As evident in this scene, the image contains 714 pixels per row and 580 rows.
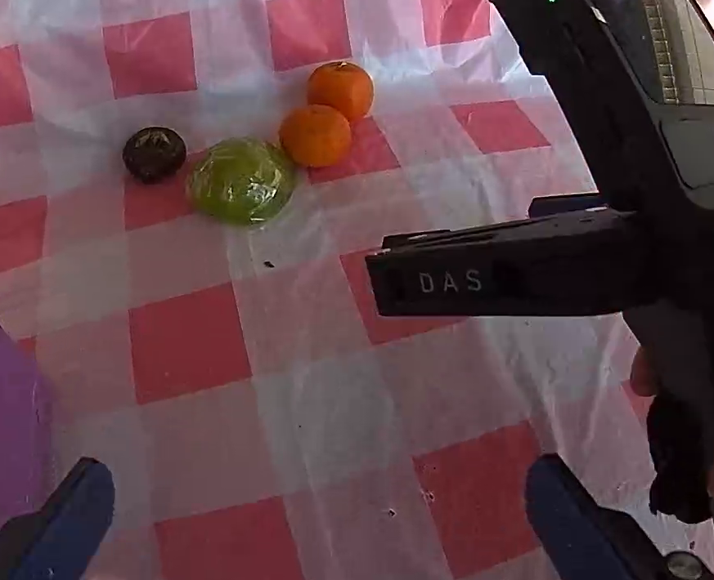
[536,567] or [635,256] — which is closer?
[635,256]

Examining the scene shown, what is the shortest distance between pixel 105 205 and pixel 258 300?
12.8 cm

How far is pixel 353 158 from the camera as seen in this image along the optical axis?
0.306 m

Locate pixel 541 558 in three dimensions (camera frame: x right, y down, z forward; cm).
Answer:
(7.8, 10.9, 17.8)

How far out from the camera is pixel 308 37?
313 mm

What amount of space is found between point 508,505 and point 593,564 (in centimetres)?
12.3

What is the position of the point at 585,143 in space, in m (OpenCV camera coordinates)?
(0.056, -0.037, 0.112)

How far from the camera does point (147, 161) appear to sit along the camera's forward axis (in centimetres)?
28.2

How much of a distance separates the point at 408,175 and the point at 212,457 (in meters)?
0.195

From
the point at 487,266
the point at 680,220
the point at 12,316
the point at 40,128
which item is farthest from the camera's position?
the point at 40,128

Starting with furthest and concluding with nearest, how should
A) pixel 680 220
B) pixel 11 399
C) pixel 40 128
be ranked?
pixel 40 128, pixel 11 399, pixel 680 220

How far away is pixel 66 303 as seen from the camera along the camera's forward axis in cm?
24.3

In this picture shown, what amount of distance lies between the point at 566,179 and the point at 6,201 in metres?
0.369

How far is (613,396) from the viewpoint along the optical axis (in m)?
0.220

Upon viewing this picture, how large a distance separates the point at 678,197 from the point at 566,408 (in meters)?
0.150

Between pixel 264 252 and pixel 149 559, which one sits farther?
pixel 264 252

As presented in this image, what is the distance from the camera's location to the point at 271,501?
19.1cm

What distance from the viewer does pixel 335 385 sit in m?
0.222

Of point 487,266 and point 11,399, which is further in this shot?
point 11,399

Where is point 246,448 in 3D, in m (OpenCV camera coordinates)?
(-0.046, 0.067, 0.203)

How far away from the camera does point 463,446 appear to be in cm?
20.6

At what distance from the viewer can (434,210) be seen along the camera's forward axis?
0.929 ft

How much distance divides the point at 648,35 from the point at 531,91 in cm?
28.4
